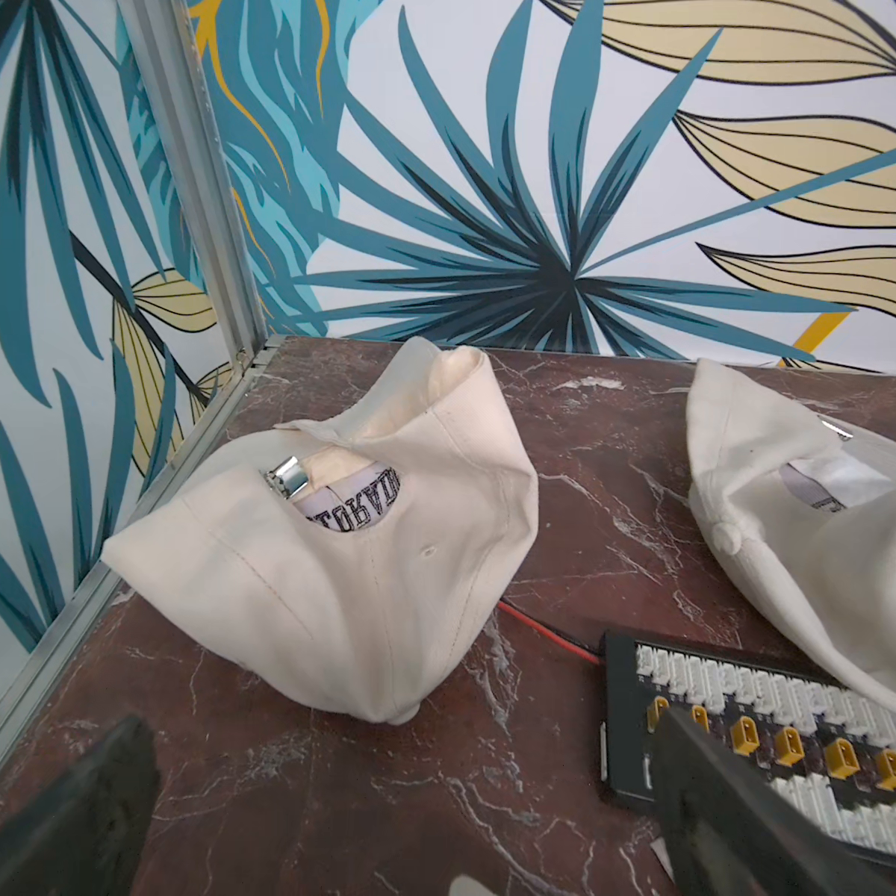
Calculate the tool-frame translation, excluding approach, that aligns the gripper with the black connector board at [892, 785]. Don't use digits.
right by nineteen centimetres; down by eleven centimetres
Quick one: fingertip distance to the cream baseball cap at [350, 614]? Don't use digits.
fourteen centimetres
Along the gripper's forward direction, how far do the fingertips have left to the black connector board at [892, 785]? Don't use digits.
six centimetres
